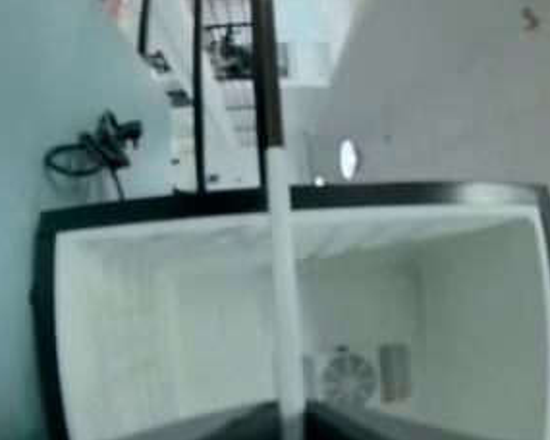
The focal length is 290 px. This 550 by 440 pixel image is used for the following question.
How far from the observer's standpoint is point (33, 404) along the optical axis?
0.569 feet

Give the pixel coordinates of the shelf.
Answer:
(201, 55)

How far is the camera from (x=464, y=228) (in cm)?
23.8

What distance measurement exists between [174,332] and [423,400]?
0.363 m

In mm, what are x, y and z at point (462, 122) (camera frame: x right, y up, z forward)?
(1976, 1096, 2761)

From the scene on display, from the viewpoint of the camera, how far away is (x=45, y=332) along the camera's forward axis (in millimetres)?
182

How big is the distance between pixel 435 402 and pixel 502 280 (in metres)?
0.214

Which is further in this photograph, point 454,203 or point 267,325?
point 267,325

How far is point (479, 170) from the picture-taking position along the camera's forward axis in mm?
2741

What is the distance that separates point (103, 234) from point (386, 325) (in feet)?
1.164

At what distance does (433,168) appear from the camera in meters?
3.400

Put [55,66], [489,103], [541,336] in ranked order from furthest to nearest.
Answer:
[489,103], [55,66], [541,336]

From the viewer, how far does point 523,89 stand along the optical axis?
1.979 meters

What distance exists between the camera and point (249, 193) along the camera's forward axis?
0.205 m

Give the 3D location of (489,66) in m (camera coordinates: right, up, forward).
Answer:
(1.936, 1.485, 2.205)

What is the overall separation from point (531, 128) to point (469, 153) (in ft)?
2.518

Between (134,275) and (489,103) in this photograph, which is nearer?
(134,275)

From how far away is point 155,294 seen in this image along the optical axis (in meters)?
0.336

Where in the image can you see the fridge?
(442,307)
